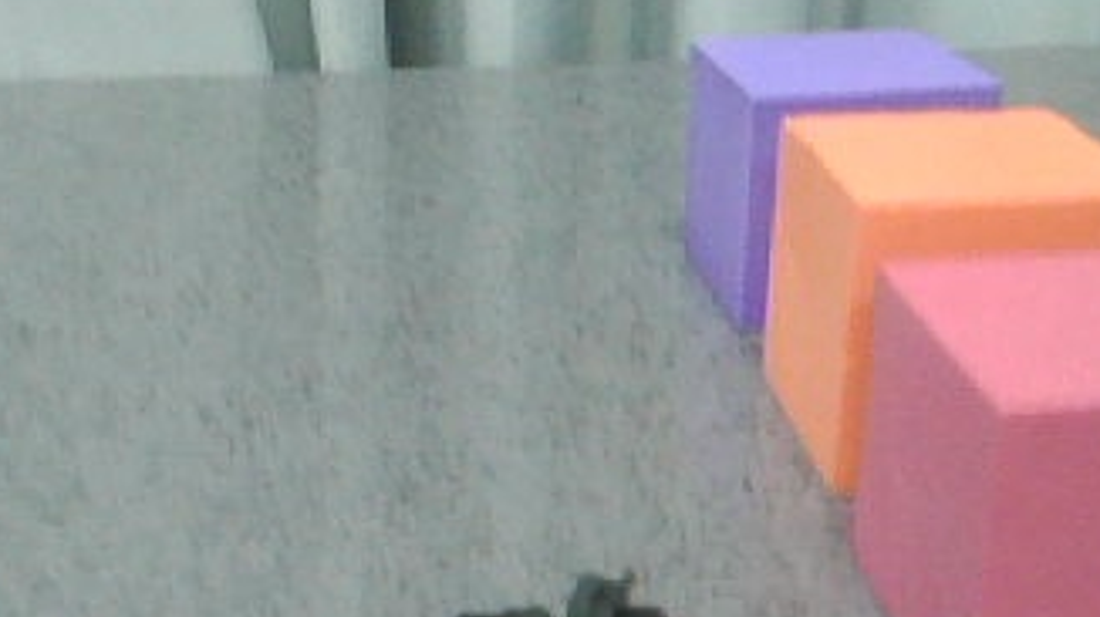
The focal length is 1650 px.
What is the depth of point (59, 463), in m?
0.336
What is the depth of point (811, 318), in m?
0.335
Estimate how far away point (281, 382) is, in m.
0.372
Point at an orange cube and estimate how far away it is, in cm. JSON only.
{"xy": [875, 190], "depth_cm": 30.7}
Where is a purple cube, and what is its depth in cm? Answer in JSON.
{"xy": [757, 82], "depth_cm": 38.8}
